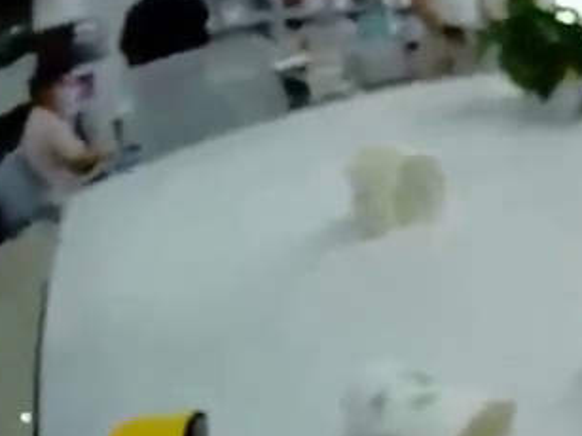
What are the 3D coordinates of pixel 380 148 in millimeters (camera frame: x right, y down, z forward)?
(107, -85, 485)

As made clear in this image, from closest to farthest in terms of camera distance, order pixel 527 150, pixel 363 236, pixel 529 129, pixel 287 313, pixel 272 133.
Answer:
pixel 287 313 < pixel 363 236 < pixel 527 150 < pixel 529 129 < pixel 272 133

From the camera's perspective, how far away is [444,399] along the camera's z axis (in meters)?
0.187

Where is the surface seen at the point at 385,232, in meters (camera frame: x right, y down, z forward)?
(0.113, 0.017, 0.473)

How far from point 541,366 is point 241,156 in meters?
0.758

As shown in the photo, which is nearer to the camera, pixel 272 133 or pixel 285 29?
pixel 272 133

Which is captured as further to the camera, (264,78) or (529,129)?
(264,78)

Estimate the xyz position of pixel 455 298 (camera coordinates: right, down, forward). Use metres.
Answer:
(0.148, 0.074, 0.340)

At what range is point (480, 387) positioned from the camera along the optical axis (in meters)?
0.248

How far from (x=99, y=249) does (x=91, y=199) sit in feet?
1.075

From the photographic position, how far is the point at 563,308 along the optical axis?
11.33 inches

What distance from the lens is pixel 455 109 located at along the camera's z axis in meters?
0.941

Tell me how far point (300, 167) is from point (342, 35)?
90.51 inches

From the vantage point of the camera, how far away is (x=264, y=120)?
1.190 meters

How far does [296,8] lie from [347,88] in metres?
2.942

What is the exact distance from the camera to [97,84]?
272.5cm

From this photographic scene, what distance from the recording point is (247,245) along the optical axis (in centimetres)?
52.1

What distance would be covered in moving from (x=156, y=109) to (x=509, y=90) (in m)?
1.058

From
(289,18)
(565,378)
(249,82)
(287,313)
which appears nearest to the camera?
(565,378)

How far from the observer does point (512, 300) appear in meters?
0.318

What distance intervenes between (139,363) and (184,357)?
0.054 metres

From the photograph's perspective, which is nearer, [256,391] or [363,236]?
[256,391]

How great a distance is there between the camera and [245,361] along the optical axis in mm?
339
